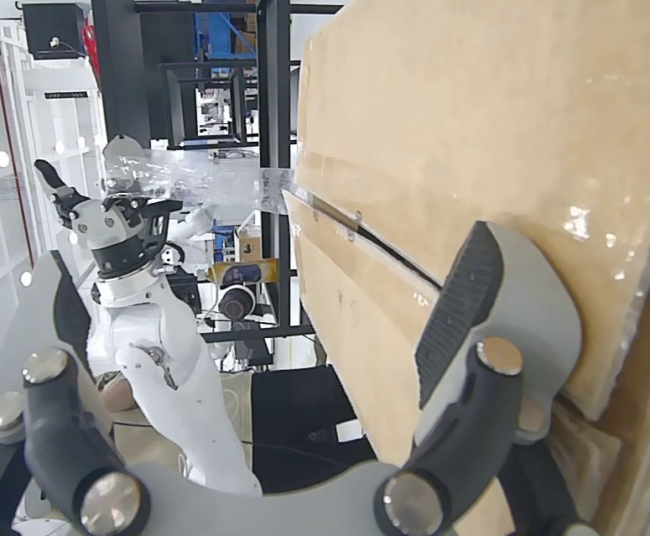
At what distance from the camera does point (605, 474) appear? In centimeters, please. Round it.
roughly 10 centimeters
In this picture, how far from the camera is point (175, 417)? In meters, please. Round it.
roughly 0.48 meters
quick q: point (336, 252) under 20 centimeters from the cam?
no
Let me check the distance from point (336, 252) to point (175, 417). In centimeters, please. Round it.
roughly 34 centimeters
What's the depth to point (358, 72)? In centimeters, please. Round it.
roughly 19 centimeters
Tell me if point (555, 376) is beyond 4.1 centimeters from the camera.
yes
